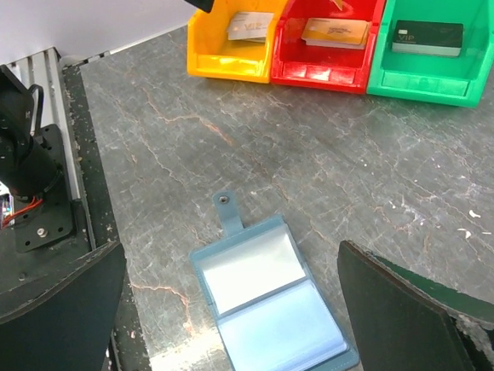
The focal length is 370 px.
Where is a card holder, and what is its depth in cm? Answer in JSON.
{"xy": [290, 350], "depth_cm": 31.6}
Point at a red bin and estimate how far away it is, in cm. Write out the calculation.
Position in the image: (307, 66)
Opposite edges: (275, 35), (374, 47)
Apparent span = √((374 - 275)² + (47 - 35)²) = 100 px
Physical span ≈ 11.9 cm
Distance = focal length × physical span / apparent span = 370 × 11.9 / 100 = 44.0 cm
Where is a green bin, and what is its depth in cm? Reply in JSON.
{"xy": [433, 78], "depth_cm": 41.2}
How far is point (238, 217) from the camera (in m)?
0.387
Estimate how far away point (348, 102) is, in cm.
47.3
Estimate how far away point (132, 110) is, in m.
0.531
